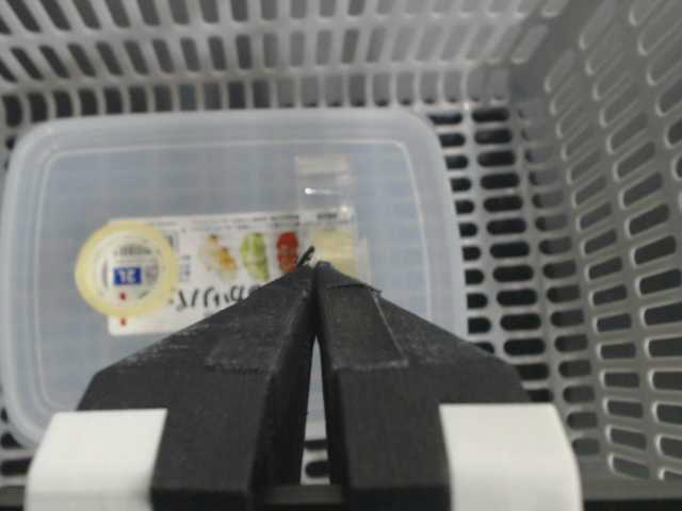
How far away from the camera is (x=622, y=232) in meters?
0.33

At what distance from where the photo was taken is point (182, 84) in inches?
14.00

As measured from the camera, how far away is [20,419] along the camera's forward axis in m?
0.29

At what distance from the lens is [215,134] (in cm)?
33.5

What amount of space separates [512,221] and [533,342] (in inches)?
2.79

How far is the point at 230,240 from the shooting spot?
317 mm

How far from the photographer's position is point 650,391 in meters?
0.32

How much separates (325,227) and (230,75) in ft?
0.32

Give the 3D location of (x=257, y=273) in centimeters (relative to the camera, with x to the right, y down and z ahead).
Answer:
(-3.3, 1.0, 31.3)

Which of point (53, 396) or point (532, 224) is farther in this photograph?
point (532, 224)

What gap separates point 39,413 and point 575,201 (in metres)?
0.29

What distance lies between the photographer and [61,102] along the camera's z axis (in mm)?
355

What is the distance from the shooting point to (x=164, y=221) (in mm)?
319

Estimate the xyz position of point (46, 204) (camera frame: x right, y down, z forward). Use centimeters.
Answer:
(-13.4, -2.2, 32.1)

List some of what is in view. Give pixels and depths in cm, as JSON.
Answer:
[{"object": "box", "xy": [214, 181], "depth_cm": 32.7}]
